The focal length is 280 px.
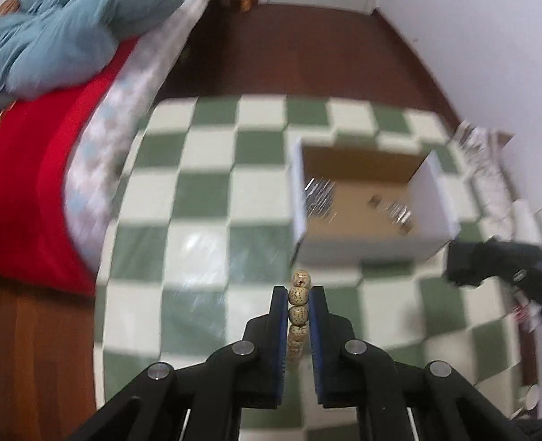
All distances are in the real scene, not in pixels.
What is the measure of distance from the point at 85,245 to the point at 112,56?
1.200ft

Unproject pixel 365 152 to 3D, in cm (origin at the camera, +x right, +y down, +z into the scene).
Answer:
(11.3, -8.2, 31.0)

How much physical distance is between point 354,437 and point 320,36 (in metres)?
1.844

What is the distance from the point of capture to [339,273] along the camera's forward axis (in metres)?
0.304

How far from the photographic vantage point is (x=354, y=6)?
1678 mm

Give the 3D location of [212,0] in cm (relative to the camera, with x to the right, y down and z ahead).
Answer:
(-51.4, -173.6, 164.0)

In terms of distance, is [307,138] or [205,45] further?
[205,45]

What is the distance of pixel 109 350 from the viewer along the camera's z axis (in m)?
0.250

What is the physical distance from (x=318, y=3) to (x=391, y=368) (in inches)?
95.94

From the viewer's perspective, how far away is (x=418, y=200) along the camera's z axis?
334 millimetres

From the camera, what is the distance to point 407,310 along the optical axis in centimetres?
28.4

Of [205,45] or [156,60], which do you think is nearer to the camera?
[156,60]

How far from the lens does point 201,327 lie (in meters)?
0.272

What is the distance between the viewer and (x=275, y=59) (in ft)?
4.122

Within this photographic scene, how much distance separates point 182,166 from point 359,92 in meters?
1.093

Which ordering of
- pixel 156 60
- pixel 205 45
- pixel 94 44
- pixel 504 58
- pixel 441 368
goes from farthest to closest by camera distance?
pixel 205 45 > pixel 504 58 > pixel 156 60 > pixel 94 44 > pixel 441 368

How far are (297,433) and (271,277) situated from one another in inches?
6.95

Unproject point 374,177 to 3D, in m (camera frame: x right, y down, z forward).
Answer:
(0.140, -0.059, 0.352)

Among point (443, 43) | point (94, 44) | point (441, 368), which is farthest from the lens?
point (443, 43)

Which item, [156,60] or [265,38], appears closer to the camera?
[156,60]

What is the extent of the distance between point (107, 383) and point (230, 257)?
21.6 centimetres

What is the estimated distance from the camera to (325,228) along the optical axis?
32.9cm

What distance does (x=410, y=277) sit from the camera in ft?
0.992
